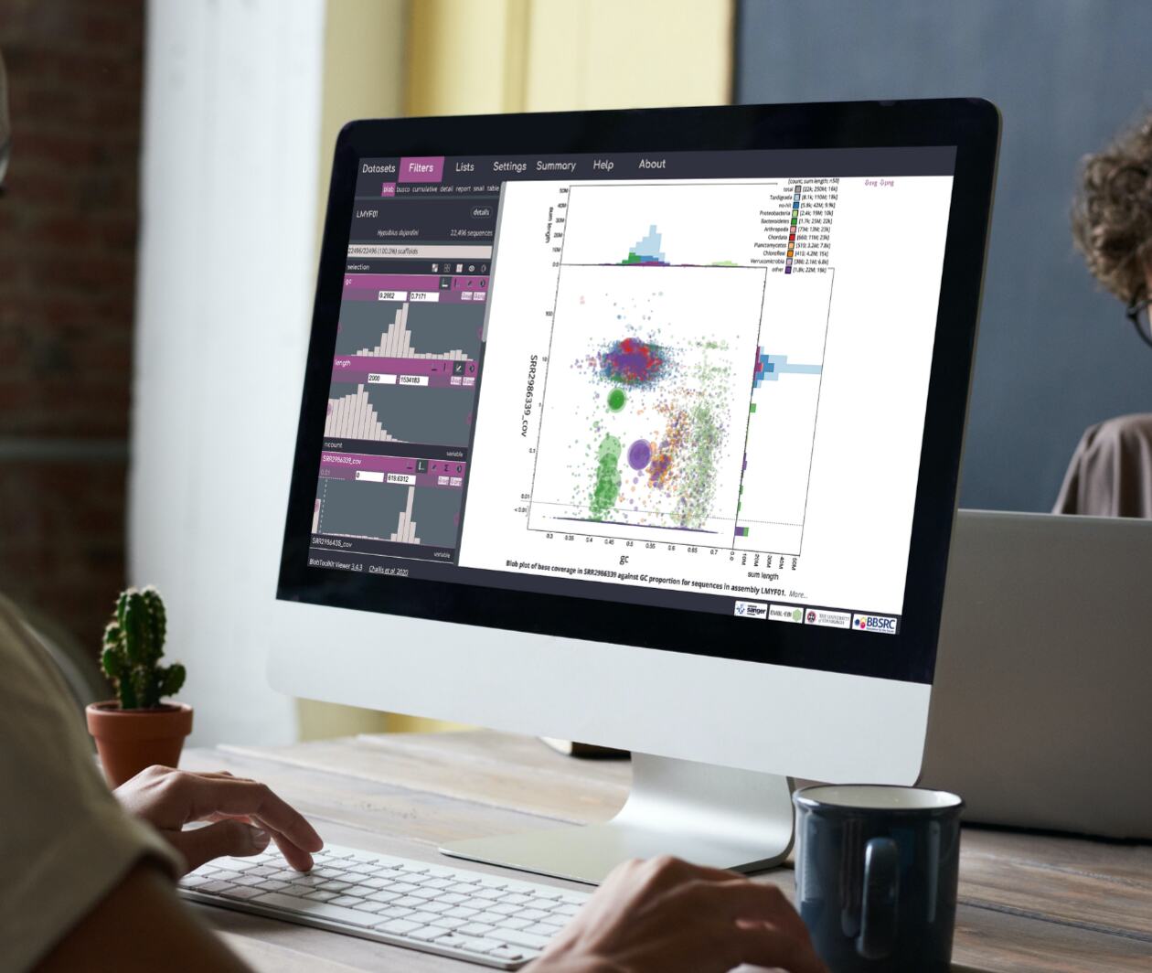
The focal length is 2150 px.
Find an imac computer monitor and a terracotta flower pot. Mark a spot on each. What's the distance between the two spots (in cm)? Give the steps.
Imac computer monitor: pixel (645, 445), depth ≈ 131.3 cm
Terracotta flower pot: pixel (137, 737), depth ≈ 144.9 cm
Offset in the image plane ≈ 38.9 cm
Depth offset = 144.9 - 131.3 = 13.6 cm
Distance = √(offset in the image plane² + depth offset²) = √(38.9² + 13.6²) = 41.2 cm
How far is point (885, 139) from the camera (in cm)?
126.6
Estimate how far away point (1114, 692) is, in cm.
139.9
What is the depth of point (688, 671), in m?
1.278
